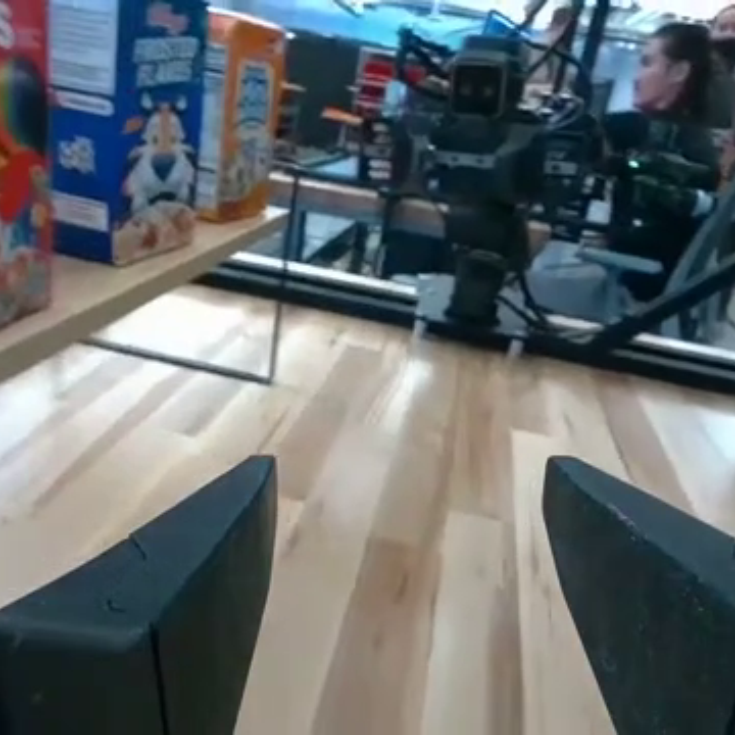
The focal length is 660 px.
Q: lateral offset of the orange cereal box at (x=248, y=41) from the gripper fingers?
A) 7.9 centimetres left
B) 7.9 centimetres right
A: A)
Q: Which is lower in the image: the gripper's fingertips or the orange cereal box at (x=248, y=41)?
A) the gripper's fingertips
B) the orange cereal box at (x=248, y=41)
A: A)
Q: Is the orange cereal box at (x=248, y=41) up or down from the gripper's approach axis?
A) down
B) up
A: B)
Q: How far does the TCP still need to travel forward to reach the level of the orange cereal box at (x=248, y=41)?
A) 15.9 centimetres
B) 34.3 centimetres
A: B)
